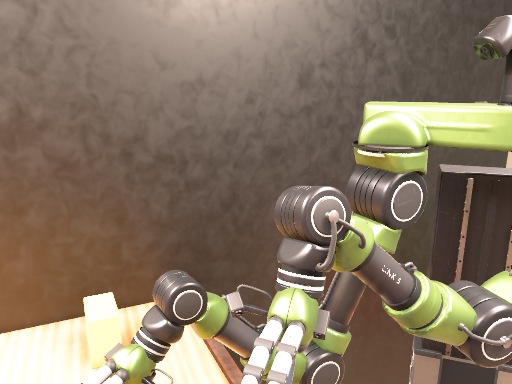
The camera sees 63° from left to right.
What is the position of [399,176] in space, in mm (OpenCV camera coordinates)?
(266, -29, 778)

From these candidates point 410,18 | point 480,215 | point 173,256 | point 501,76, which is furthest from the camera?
point 501,76

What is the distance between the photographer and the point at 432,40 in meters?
1.955

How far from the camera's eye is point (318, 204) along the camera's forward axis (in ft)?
1.598

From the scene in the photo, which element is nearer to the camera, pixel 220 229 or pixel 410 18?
pixel 220 229

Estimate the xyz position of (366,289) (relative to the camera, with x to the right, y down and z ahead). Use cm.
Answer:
(56.0, 49.4, 212.7)

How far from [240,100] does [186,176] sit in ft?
1.169

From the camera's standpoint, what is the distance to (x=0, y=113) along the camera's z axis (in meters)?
1.280

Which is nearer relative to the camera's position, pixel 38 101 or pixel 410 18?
pixel 38 101

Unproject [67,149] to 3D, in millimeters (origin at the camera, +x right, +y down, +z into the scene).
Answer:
(-621, -140, 1383)

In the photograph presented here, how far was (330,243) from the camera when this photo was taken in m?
0.487

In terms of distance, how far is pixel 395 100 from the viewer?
6.358ft

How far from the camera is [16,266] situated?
1.395 meters

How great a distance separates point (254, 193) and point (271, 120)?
0.995 feet

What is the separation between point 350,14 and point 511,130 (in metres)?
1.173

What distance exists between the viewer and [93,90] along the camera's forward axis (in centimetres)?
137.8

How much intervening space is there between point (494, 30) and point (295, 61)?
101.6cm

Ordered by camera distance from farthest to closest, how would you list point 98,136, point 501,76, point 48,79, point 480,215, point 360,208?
point 501,76 → point 98,136 → point 48,79 → point 480,215 → point 360,208

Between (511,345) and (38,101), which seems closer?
(511,345)

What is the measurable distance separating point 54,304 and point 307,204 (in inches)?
51.58

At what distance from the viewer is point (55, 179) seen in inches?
54.63

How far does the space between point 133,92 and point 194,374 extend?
3.043 feet

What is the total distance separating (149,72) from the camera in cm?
144.2
